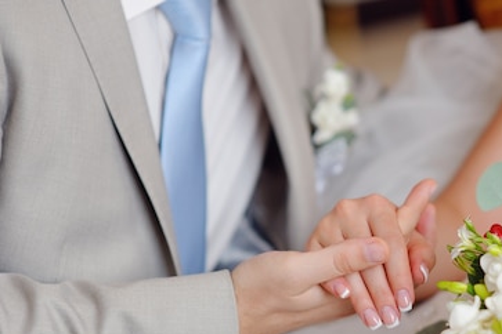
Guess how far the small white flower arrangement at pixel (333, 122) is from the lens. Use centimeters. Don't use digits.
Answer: One hundred twenty-six centimetres.
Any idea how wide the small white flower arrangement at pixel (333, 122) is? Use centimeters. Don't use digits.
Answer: Five centimetres.
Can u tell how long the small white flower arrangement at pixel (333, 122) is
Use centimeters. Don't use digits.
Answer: Twelve centimetres.
